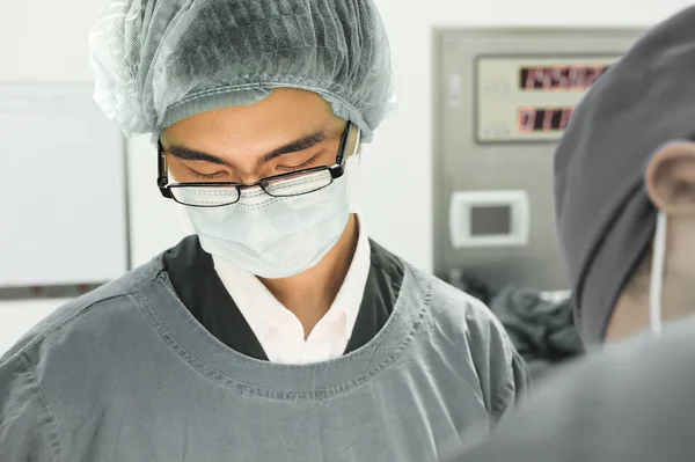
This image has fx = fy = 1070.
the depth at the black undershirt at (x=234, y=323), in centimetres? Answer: ~82.9cm
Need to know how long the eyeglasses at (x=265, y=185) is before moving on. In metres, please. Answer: ~0.139m
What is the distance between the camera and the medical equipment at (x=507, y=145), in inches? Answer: ~58.4in
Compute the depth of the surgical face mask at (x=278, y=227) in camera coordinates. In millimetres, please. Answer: ~813mm
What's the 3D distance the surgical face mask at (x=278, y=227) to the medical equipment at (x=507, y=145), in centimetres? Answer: ~73.4cm
